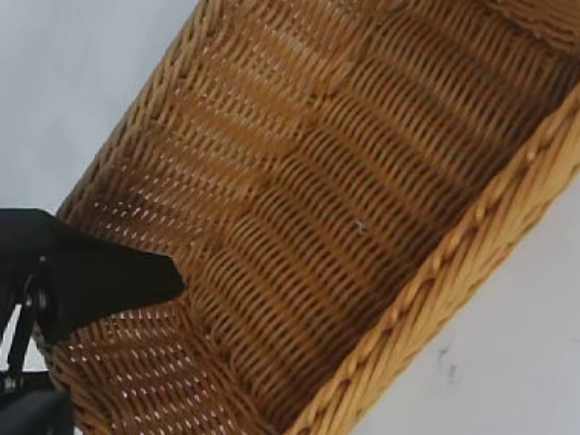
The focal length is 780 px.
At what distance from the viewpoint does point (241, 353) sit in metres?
0.390

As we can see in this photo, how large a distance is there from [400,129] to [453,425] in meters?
0.136

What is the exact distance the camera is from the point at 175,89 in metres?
0.359

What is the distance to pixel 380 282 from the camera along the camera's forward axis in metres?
0.353

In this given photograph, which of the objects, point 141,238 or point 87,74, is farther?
point 87,74

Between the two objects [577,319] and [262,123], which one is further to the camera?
[262,123]

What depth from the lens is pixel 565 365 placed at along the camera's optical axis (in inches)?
11.76

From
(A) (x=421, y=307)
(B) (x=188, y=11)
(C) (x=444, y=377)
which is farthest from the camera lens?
(B) (x=188, y=11)

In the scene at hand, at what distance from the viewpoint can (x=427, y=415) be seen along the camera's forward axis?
1.072 feet

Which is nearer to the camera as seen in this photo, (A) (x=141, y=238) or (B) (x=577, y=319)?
(B) (x=577, y=319)

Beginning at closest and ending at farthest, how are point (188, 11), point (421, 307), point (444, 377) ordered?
point (421, 307), point (444, 377), point (188, 11)

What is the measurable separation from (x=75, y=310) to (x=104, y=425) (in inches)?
2.21

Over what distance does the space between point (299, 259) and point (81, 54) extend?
238 mm

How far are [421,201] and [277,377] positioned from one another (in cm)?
10.9

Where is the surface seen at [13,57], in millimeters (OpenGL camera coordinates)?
(-195, 113, -575)

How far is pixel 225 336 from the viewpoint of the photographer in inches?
15.67

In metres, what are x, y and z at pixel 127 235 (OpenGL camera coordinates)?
(-0.078, -0.009, -0.384)

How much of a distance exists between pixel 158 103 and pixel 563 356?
204 millimetres

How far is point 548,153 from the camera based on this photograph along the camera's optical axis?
245 mm

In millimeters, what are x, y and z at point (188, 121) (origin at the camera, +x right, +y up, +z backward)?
(-47, 44, -369)

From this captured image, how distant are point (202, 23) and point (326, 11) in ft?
0.204

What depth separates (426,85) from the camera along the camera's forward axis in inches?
14.31

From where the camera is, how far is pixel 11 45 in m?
0.580
